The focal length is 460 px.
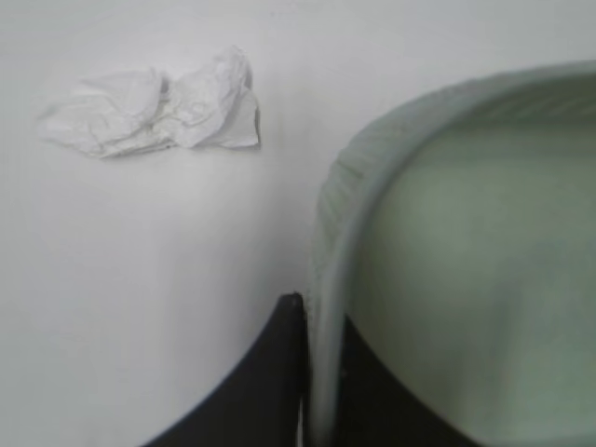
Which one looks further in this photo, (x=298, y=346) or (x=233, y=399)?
(x=298, y=346)

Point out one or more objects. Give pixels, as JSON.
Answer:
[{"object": "basket wall", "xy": [340, 214]}]

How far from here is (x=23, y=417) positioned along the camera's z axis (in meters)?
0.241

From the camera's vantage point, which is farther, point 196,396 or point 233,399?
point 196,396

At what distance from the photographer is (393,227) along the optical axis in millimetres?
166

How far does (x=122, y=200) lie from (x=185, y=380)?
103 mm

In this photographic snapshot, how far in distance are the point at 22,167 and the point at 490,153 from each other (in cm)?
21.3

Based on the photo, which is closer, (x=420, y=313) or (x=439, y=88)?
(x=420, y=313)

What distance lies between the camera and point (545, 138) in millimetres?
170

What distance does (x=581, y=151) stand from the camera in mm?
172

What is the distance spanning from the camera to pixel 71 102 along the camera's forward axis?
209mm

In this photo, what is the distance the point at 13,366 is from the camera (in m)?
0.237

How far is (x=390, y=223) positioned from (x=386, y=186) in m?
0.013

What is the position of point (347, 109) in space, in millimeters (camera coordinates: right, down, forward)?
(25, -53, 242)

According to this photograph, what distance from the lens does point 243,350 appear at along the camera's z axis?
251 millimetres

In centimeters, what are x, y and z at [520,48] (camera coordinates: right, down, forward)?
(11.8, -8.7, 24.7)

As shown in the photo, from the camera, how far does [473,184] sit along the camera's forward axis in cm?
16.8

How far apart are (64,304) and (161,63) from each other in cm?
13.2
